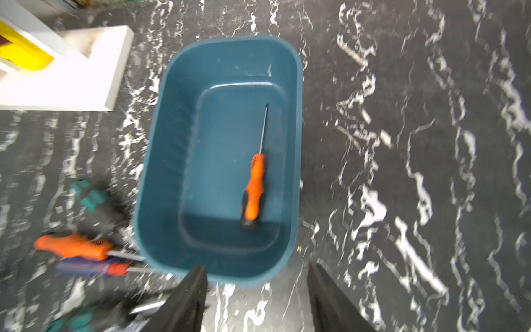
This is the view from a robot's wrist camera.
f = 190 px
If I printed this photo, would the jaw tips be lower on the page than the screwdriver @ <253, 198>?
yes

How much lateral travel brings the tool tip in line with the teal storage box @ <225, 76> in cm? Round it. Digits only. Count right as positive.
-5

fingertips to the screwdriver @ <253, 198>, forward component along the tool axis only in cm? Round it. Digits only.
12

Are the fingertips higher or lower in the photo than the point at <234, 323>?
higher

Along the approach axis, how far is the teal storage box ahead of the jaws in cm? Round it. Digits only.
25

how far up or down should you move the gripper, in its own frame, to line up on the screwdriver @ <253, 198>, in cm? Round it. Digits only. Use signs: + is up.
-4

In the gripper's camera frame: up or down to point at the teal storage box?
up

